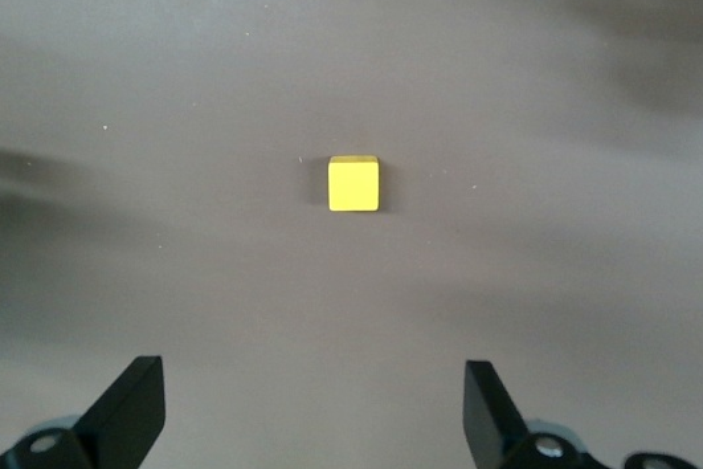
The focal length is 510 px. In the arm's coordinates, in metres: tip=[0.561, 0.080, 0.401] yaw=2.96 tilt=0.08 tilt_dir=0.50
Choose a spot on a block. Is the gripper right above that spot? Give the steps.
Block: pixel (354, 184)
Spot straight below the gripper: (361, 185)
Error right in the image ≈ -0.006 m
Error up in the image ≈ 0.001 m
Image right, in the arm's axes = (cos(yaw), sin(yaw)) = (cos(2.96), sin(2.96)) = (-0.984, 0.181)
Image up, in the arm's axes = (-sin(yaw), cos(yaw)) = (-0.181, -0.984)
Move = error right × image right + error up × image up = -0.006 × (-0.984, 0.181) + 0.001 × (-0.181, -0.984) = (0.006, -0.002) m
Target = tip + move = (0.561, 0.080) + (0.006, -0.002) = (0.567, 0.078) m
Distance to move = √(0.006² + (-0.002)²) = 0.006 m
Lined up (within 0.02 m)? 0.006 < 0.02, so yes
